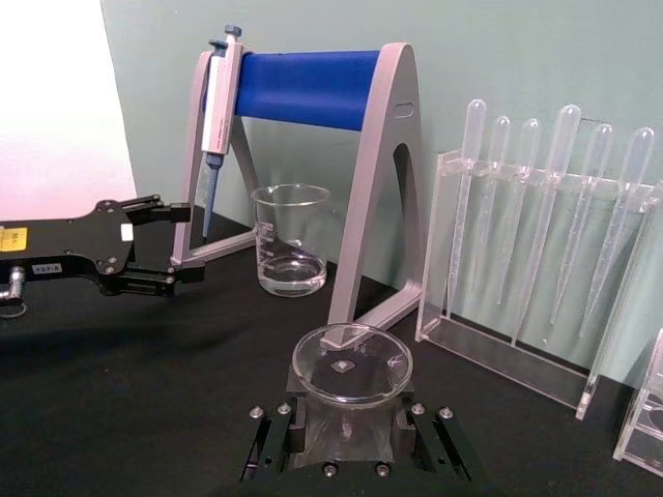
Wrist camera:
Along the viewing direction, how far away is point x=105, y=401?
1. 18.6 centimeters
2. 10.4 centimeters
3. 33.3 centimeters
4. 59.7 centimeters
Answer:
3
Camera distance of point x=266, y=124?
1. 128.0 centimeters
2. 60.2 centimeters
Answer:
2
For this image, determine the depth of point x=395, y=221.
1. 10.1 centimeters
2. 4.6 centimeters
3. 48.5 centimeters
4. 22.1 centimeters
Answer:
3
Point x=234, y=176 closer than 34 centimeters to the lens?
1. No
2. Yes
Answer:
1
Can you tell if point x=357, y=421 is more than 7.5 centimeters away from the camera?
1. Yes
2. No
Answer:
1
